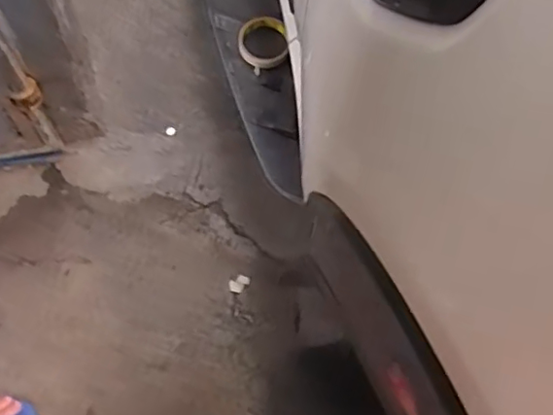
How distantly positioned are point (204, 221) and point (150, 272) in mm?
159

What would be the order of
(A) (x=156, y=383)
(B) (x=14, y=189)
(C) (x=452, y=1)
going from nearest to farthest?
(C) (x=452, y=1) < (A) (x=156, y=383) < (B) (x=14, y=189)

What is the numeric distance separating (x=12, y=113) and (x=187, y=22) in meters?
0.506

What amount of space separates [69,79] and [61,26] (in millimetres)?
143

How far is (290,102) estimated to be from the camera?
0.916 metres

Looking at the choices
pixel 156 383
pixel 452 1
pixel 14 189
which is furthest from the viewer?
pixel 14 189

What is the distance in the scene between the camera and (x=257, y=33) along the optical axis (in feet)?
3.149

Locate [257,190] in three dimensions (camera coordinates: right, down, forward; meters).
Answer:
(-0.042, -0.035, 1.254)

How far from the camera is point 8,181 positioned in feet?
4.184

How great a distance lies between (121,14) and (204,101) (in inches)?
12.70

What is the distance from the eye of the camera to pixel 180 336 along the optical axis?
1.149m

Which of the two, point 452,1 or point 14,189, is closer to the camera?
point 452,1

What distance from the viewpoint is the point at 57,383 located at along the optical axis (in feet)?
3.644

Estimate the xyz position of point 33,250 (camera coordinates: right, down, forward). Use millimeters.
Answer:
(-498, 87, 1205)

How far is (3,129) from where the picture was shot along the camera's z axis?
112.8cm

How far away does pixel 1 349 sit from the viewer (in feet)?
3.709

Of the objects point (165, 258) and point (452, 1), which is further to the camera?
point (165, 258)

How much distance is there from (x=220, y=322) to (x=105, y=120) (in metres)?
0.526

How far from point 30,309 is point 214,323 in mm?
362

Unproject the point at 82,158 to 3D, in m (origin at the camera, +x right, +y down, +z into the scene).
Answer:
(-0.423, -0.106, 1.276)

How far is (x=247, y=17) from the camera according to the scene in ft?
3.214

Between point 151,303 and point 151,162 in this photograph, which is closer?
point 151,303

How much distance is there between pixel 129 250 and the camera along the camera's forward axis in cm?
122.3
